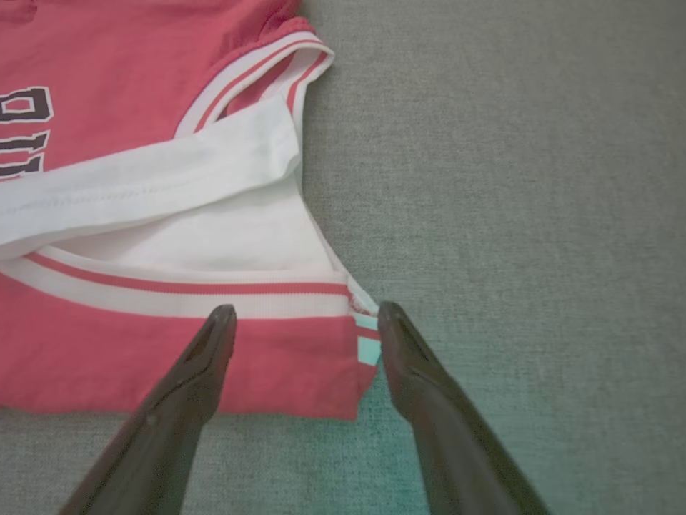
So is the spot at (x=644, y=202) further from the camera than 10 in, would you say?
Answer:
No
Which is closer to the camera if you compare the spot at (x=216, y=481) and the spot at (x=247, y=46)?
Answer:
The spot at (x=216, y=481)
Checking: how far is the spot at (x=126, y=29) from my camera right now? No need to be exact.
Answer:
Approx. 7 in
